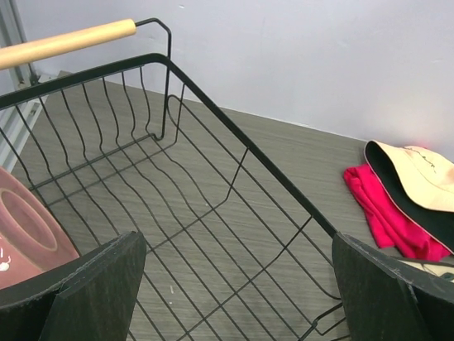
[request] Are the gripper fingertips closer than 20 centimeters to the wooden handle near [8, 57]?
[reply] no
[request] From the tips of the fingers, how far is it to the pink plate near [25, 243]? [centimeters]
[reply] roughly 23.2 centimeters
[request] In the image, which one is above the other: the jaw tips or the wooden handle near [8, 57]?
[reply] the wooden handle near [8, 57]
